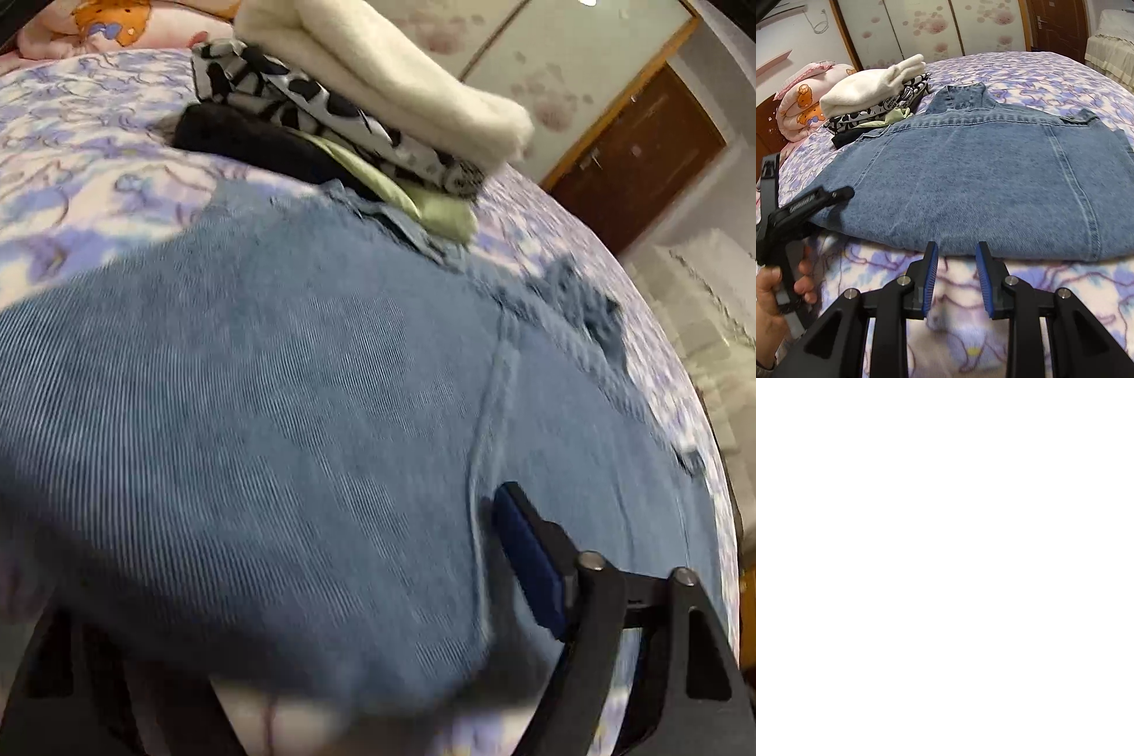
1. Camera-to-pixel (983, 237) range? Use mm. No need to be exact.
152
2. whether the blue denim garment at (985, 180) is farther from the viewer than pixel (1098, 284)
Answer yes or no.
yes
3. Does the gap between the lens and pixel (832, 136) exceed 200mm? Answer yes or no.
yes
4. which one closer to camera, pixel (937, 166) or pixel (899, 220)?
pixel (899, 220)
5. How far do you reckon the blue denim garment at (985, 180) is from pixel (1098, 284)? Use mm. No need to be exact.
167
